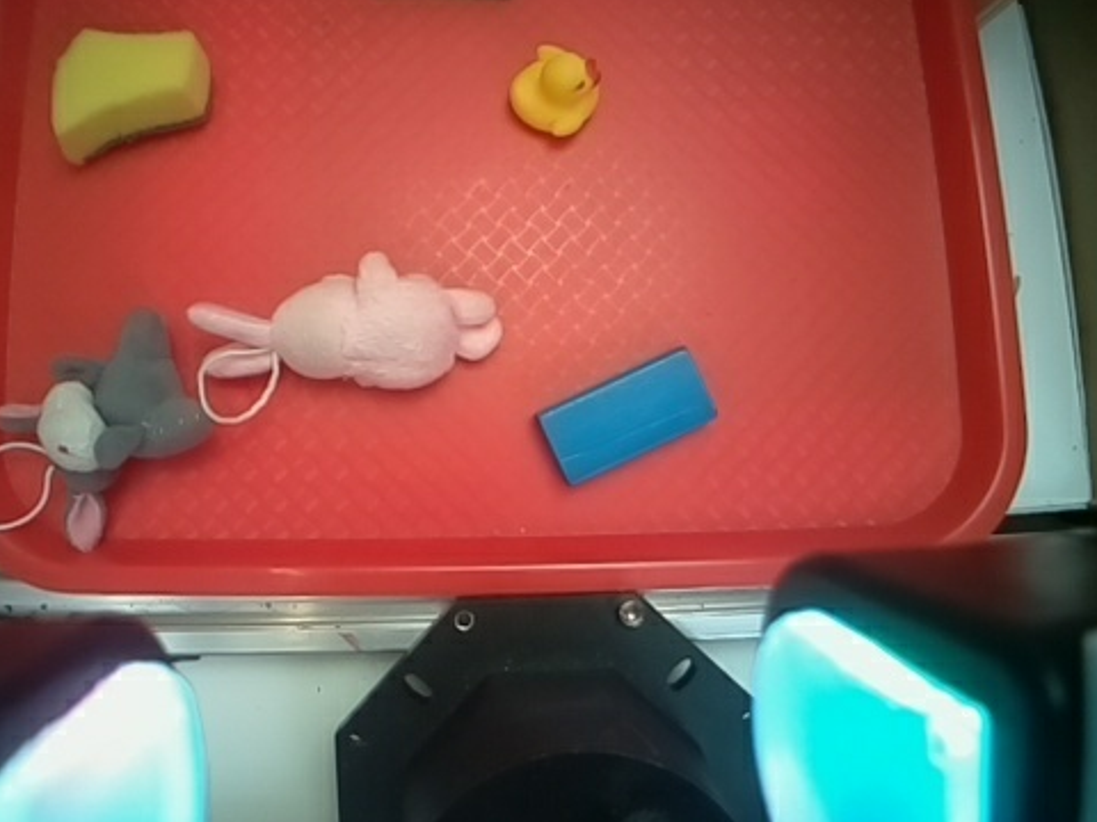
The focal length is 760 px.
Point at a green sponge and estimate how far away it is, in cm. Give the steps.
Location: (133, 92)
Opposite edges: (51, 97), (211, 97)
Size in the image = 211 - 51 = 160 px
True size ≈ 5.9 cm
Depth = focal length * true size / size in the image = 760 * 5.9 / 160 = 28.0 cm
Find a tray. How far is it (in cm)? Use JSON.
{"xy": [958, 147], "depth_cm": 29.4}
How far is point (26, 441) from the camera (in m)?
0.276
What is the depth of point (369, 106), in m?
0.301
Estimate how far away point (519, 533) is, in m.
0.283
